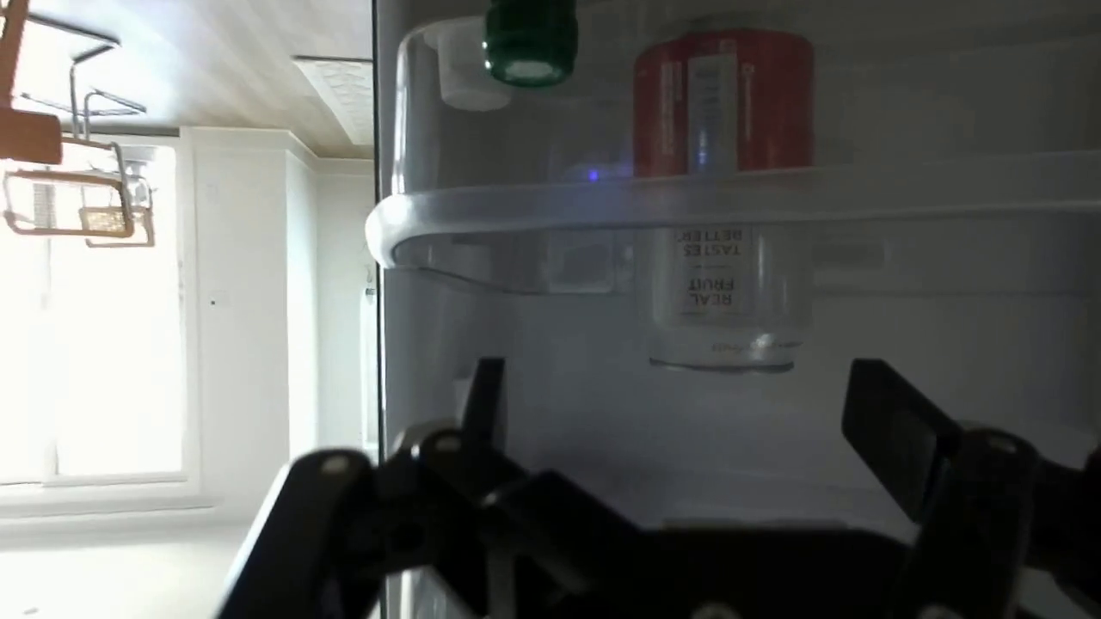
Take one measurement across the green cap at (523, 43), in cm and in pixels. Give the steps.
Real size ≈ 2.6 cm
Edge pixels: (483, 43), (577, 43)
Size in pixels = 577 − 483 = 94 px
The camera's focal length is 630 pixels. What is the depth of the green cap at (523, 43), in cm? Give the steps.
Depth = focal length × real size ÷ size in pixels = 630 × 2.6 ÷ 94 = 17.4 cm
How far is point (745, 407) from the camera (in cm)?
29.0
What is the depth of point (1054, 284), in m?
0.26
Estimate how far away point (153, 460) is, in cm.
402.7
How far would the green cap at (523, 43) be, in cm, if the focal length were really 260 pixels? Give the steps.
Depth = focal length × real size ÷ size in pixels = 260 × 2.6 ÷ 94 = 7.2 cm
